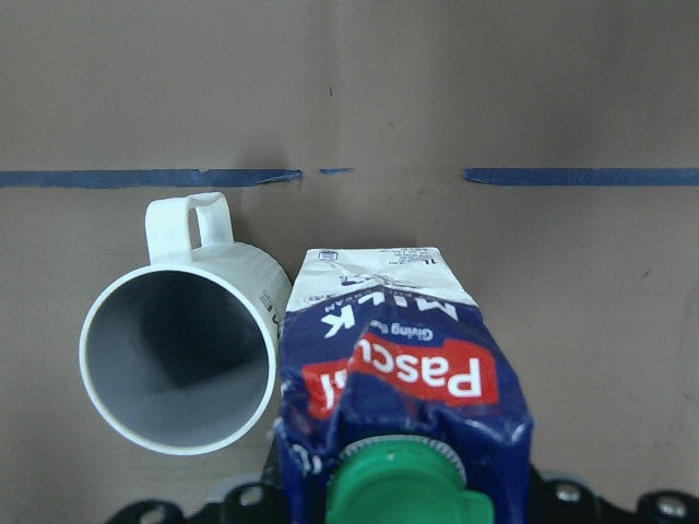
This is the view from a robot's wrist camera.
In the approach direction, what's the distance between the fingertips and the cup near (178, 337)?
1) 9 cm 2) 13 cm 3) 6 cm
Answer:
2) 13 cm
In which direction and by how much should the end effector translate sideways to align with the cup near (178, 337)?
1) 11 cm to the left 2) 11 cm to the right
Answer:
1) 11 cm to the left
